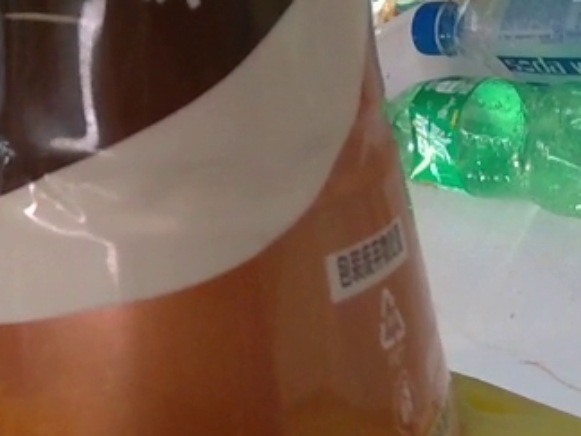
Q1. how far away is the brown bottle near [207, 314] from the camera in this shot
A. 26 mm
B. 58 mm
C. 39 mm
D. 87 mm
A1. B

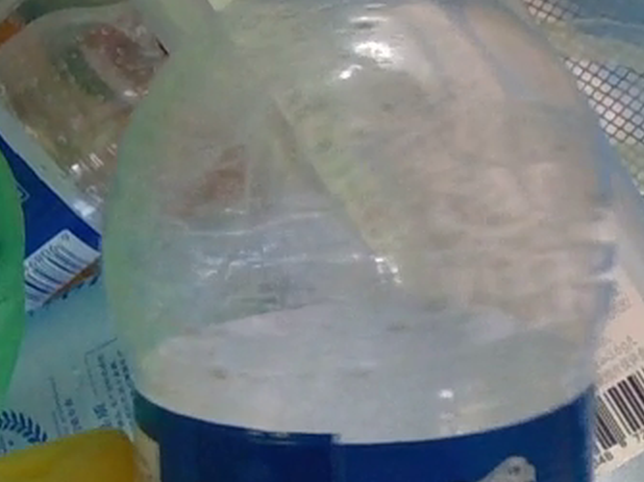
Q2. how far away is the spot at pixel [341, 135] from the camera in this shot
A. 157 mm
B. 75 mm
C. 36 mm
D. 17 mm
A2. B

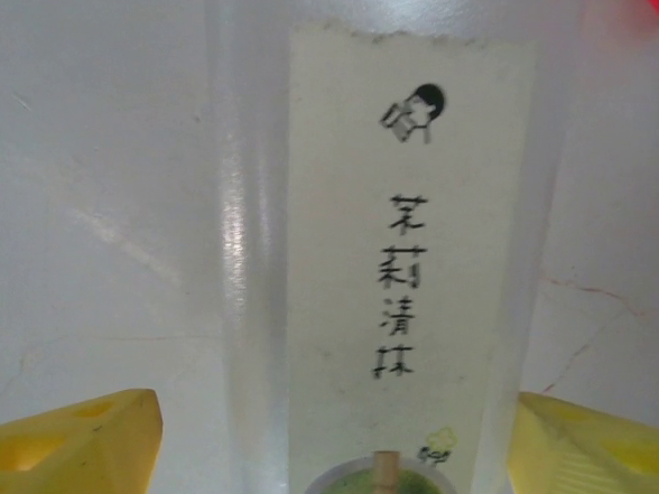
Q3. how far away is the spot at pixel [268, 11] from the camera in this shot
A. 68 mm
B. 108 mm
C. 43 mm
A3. B

